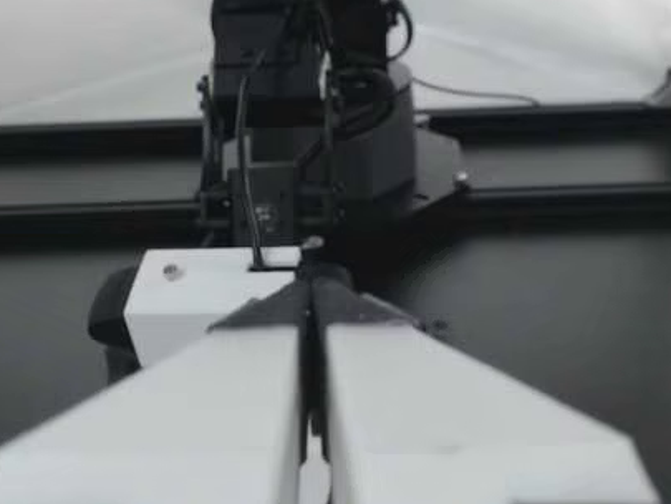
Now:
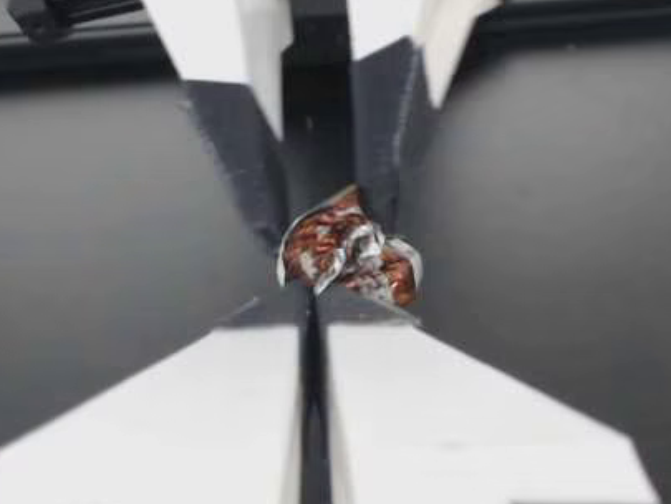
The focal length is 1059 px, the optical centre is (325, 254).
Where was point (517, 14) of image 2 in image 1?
[474, 205]
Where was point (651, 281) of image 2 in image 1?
[568, 402]
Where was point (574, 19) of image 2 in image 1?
[521, 212]
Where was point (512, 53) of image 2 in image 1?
[471, 236]
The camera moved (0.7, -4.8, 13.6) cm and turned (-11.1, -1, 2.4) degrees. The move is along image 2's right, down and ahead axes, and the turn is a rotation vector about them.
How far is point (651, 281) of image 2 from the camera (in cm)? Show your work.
Match in image 1: (568, 402)
Lens distortion: small
With the camera's turn undone = (568, 402) rotated by (11.1, 1, -2.4) degrees = (587, 185)
Disparity in y = 185 - 281 = -96 px
Pixels from centre = 185 - 254 = -69 px
Depth = (focal length × move down - pixels from centre × move ahead) / disparity = (1059 × (-4.8) - (-69) × 13.6) / (-96) = (-5083.2 - (-938.4)) / (-96) = -4144.8 / (-96) = 43.2 cm
